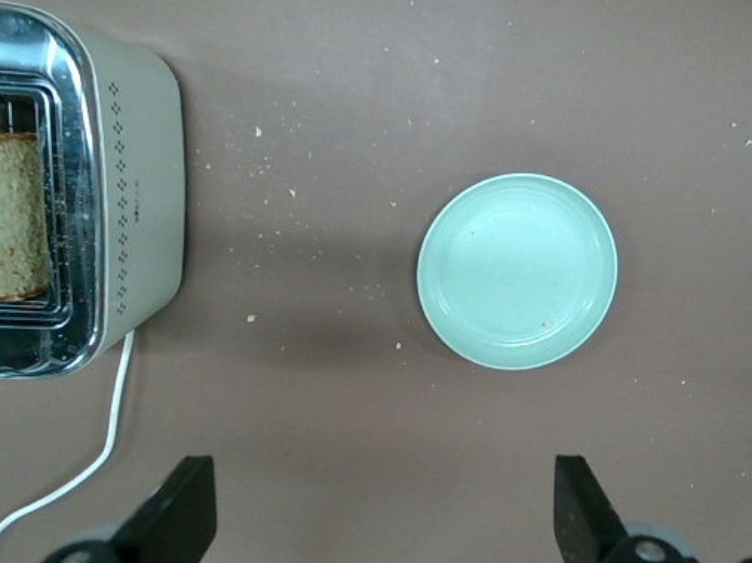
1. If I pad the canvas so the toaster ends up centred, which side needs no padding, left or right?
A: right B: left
A
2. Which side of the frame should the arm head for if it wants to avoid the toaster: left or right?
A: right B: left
A
